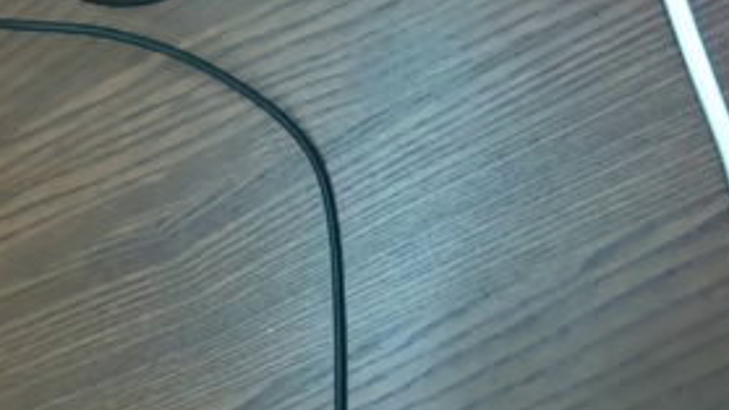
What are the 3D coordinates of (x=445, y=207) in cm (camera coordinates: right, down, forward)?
(3.4, 0.2, 37.7)

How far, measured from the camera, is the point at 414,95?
38.2cm

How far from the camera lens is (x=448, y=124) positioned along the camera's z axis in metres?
0.38

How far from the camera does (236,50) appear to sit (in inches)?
15.60

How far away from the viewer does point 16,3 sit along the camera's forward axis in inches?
16.37

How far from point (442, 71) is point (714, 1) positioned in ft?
0.36

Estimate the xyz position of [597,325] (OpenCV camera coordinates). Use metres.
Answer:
(0.095, 0.051, 0.365)

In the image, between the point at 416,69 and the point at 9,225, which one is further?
the point at 9,225

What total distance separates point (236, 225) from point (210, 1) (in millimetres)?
106

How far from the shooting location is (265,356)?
1.263ft

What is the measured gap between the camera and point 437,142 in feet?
1.25

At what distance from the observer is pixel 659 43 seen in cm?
36.8

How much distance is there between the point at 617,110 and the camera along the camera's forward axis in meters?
0.37

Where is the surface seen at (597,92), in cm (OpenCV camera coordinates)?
(9.5, -4.6, 37.1)

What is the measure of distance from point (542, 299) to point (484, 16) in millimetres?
123

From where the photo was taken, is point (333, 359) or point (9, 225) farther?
point (9, 225)

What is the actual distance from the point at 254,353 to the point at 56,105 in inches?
6.20

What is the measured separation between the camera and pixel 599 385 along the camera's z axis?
36.3 cm

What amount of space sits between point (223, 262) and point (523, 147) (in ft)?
0.47

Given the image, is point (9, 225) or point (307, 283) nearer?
point (307, 283)

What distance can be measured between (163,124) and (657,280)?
229 mm
